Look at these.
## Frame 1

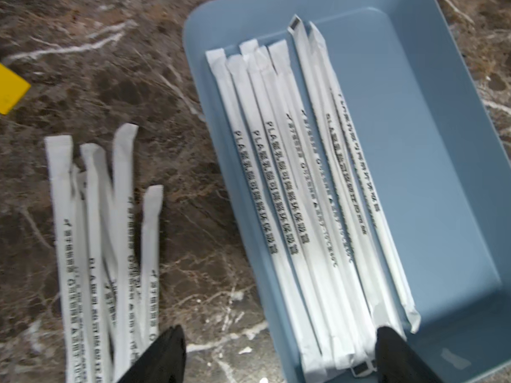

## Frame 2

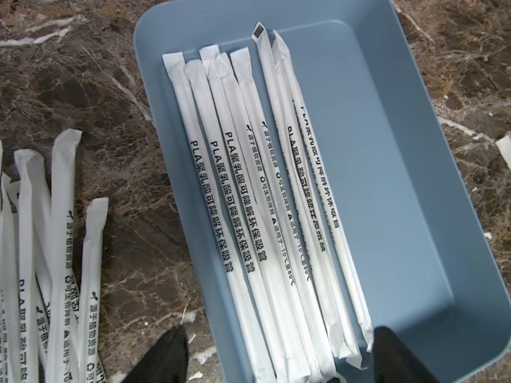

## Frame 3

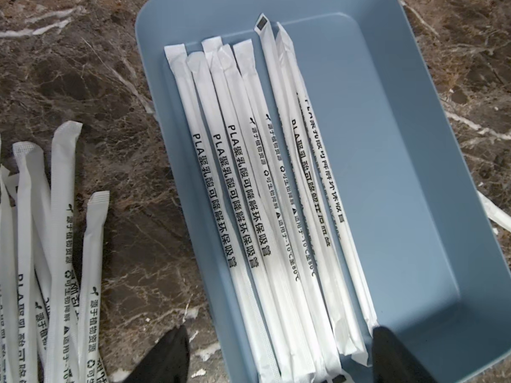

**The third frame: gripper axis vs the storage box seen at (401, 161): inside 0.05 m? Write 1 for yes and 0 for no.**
0

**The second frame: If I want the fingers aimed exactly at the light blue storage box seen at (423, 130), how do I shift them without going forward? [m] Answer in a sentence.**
Shift it 0.11 m right and 0.02 m up.

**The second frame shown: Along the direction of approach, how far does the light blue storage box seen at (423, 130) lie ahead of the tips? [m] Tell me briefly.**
0.14 m in the pointing direction.

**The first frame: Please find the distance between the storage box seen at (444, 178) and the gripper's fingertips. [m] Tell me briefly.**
0.20 m in a straight line.

